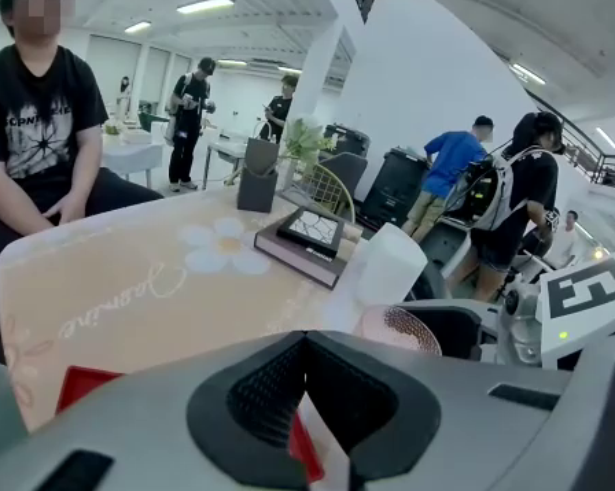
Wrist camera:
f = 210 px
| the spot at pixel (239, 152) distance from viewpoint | 172.6 centimeters |
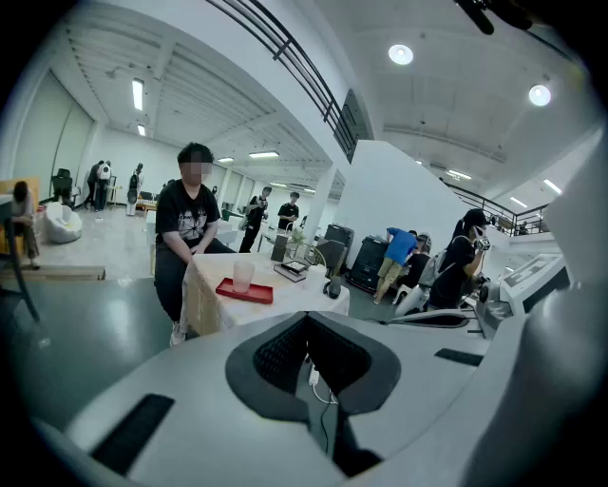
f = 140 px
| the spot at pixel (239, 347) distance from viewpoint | 5.8 centimeters |
